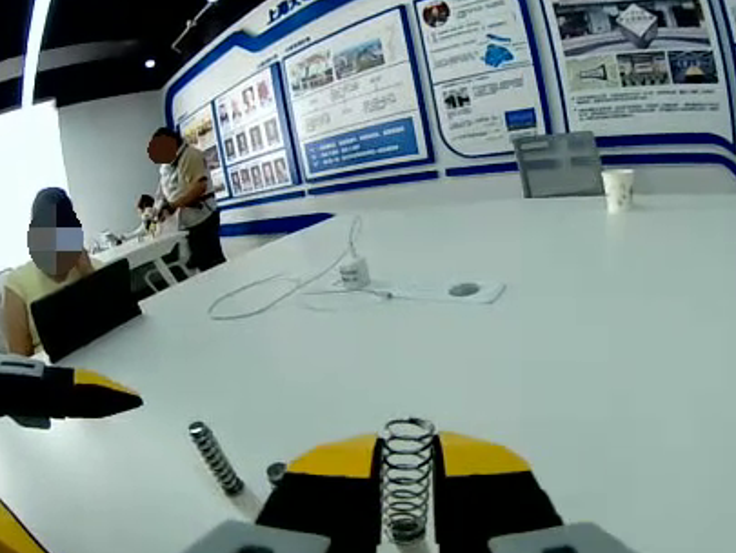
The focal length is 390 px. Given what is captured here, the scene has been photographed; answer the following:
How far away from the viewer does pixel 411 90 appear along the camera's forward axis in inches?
86.28

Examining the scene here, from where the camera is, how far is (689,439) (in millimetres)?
156

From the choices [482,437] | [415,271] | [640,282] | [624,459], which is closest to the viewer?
[624,459]

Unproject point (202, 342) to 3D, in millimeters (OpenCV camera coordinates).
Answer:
(-225, 91, 480)

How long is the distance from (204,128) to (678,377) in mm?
4368

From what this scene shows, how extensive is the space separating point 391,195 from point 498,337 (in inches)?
92.52

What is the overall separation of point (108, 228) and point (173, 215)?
2.351 metres

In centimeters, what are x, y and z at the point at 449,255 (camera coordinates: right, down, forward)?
(13.3, -3.4, 61.3)

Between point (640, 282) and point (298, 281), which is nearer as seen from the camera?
point (640, 282)

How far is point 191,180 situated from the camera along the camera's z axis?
231.1 cm

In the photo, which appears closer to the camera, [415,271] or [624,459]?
[624,459]

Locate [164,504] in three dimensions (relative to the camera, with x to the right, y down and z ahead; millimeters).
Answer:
(-149, 163, 209)

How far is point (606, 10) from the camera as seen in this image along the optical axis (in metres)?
1.307

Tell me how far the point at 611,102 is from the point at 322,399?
2020 millimetres

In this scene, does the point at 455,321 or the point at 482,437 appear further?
the point at 455,321

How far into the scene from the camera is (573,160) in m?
1.583

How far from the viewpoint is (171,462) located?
0.254 m

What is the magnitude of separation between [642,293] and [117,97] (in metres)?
5.296

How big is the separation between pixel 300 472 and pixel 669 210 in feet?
2.702

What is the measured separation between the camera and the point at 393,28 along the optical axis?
2.069 metres

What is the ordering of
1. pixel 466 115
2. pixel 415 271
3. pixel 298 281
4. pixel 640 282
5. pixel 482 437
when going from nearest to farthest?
pixel 482 437 < pixel 640 282 < pixel 415 271 < pixel 298 281 < pixel 466 115

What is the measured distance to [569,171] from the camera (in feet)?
5.196

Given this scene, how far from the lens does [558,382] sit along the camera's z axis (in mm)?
256
